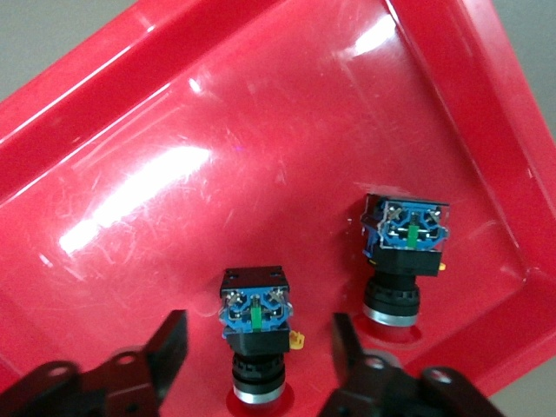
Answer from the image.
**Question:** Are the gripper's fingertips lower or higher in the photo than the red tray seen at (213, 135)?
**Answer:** Lower

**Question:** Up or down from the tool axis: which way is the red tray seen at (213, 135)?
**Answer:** Up

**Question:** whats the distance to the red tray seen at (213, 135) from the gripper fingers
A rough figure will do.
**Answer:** Approx. 11 cm

